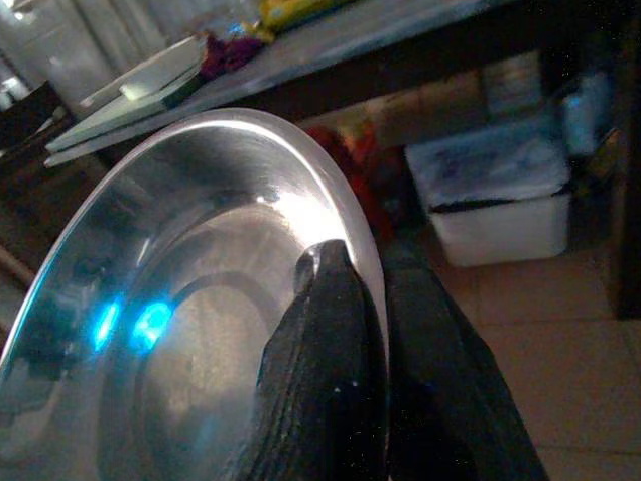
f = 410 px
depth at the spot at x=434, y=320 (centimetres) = 6.6
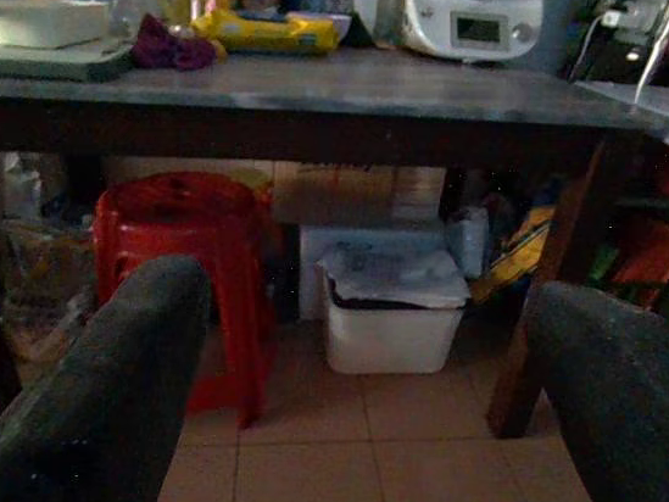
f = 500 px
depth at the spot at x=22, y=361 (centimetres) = 112.8
